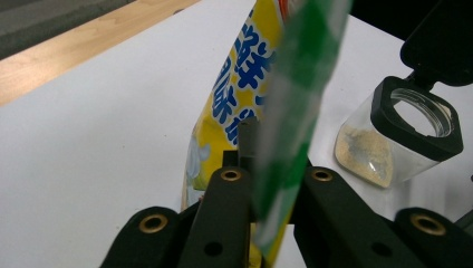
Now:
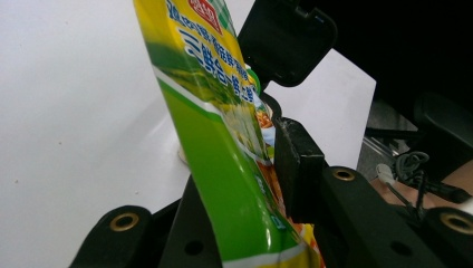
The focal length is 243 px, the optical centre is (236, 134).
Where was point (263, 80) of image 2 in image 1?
[428, 82]
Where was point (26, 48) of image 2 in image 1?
[191, 71]
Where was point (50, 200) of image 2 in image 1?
hidden
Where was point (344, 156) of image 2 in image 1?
out of view
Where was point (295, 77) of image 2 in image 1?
[470, 74]
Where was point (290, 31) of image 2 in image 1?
out of view
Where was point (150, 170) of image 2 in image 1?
hidden
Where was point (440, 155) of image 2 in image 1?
out of view
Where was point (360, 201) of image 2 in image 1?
on the gripper
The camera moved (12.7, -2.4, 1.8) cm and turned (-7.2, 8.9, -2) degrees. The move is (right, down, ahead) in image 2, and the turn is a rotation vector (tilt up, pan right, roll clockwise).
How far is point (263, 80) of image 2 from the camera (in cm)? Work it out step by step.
Match in image 1: (428, 82)
Lens distortion: small
Without the rotation = (428, 82) rotated by (7.2, -8.9, 2) degrees = (380, 62)
Parallax in x = 380 - 263 = 117 px
Pixels from centre = 380 - 236 = 144 px
Depth = (focal length × move right - pixels from centre × move ahead) / parallax = (243 × 12.7 - 144 × 1.8) / 117 = (3086.1 - 259.2) / 117 = 2826.9 / 117 = 24.2 cm
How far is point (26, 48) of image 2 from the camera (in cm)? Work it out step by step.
Match in image 1: (191, 71)
Lens distortion: small
Without the rotation = (191, 71) rotated by (7.2, -8.9, 2) degrees = (151, 31)
Parallax in x = 151 - 26 = 125 px
Pixels from centre = 151 - 236 = -85 px
Depth = (focal length × move right - pixels from centre × move ahead) / parallax = (243 × 12.7 - (-85) × 1.8) / 125 = (3086.1 - (-153)) / 125 = 3239.1 / 125 = 25.9 cm
